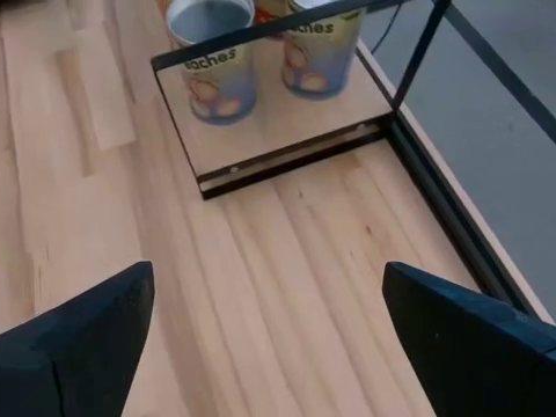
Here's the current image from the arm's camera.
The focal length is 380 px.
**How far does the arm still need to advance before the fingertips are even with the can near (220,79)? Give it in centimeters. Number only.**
23.1

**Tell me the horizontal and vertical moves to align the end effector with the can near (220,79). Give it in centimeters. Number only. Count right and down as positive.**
-2.5, -4.8

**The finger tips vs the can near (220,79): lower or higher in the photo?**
lower

